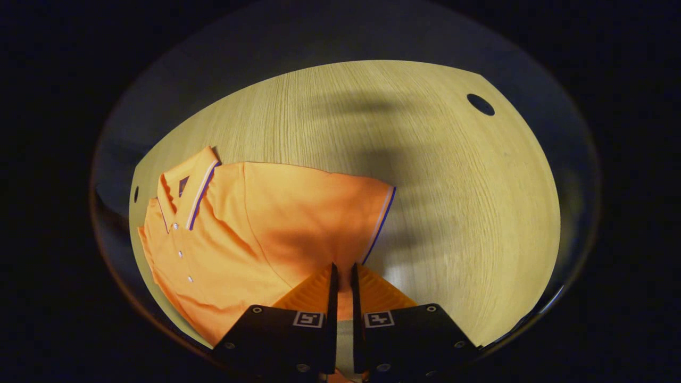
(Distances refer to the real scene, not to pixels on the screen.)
- Calculate the distance from the spot at (450, 305) to the spot at (388, 103).
- Approximately 26 centimetres
- Locate a sleeve and estimate the distance from the camera (centimeters). Answer "n/a" if you can't see it.
- (340, 213), 14 centimetres
